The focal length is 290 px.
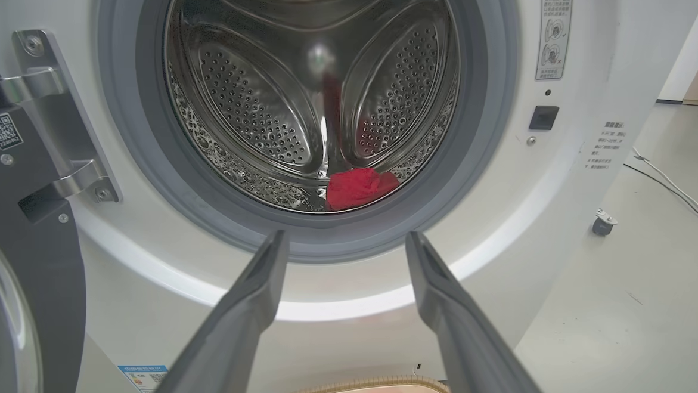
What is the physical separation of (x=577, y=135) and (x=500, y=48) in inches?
4.32

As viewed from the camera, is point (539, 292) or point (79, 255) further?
point (539, 292)

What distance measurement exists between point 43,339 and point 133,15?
0.747 ft

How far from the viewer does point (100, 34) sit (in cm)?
19.2

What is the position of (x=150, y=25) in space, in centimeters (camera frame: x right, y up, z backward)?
(-14.5, 12.5, -20.7)

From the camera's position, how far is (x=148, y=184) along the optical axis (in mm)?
261

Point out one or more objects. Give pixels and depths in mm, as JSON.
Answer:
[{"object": "drum", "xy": [341, 239], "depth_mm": 314}]

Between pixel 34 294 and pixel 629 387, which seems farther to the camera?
pixel 629 387

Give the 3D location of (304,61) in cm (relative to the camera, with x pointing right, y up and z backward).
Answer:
(-7.3, 22.6, -48.6)

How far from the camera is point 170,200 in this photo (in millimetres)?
267

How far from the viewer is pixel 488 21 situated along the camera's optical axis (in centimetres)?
20.4

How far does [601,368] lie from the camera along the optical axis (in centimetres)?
52.1

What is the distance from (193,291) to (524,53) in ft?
1.256

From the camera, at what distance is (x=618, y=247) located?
819 millimetres

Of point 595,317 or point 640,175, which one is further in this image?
point 640,175

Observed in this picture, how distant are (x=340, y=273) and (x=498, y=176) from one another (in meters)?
0.196

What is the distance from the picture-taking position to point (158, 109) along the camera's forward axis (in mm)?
250

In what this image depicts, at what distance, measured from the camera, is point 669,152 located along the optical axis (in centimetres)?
147.0
